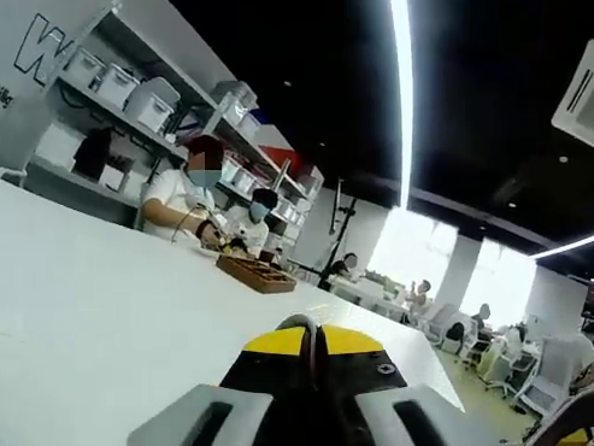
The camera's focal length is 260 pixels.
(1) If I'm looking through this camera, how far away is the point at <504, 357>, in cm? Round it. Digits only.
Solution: 238
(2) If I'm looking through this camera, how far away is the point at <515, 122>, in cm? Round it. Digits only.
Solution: 181
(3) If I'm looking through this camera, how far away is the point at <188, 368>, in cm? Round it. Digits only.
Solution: 29
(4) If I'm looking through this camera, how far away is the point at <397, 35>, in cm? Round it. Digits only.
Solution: 133
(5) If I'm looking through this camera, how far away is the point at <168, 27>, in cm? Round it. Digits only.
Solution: 184
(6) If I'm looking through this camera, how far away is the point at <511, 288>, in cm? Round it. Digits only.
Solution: 414
